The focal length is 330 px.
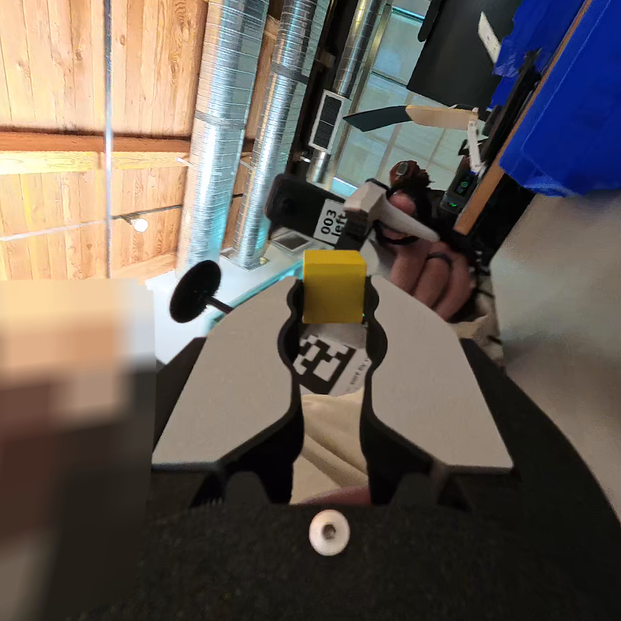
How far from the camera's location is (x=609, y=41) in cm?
25.0

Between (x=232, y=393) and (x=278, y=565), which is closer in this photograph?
(x=278, y=565)

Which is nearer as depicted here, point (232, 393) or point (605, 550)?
point (605, 550)

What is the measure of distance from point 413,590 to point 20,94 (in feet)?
9.974

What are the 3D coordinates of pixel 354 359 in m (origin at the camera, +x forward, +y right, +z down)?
(0.766, 0.105, 0.113)

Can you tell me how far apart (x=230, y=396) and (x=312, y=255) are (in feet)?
0.245

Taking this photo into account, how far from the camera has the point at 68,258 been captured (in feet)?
9.736

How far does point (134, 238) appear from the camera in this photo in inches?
136.48

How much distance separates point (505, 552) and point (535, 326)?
344mm

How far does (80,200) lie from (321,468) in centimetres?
318.0

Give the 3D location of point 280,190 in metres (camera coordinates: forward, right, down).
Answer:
(0.291, -0.026, -0.106)

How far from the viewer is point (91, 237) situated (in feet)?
9.920

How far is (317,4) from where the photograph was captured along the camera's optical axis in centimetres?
280.3

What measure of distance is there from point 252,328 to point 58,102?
307.7cm

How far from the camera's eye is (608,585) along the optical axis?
0.045 metres

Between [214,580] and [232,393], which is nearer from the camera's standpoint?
[214,580]

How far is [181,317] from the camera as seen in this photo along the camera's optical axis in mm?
1891

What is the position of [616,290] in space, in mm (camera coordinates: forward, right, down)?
(226, 224, -15)

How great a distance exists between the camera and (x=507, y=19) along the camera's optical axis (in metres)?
2.818

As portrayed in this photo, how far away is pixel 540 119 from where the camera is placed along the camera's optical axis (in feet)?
0.926
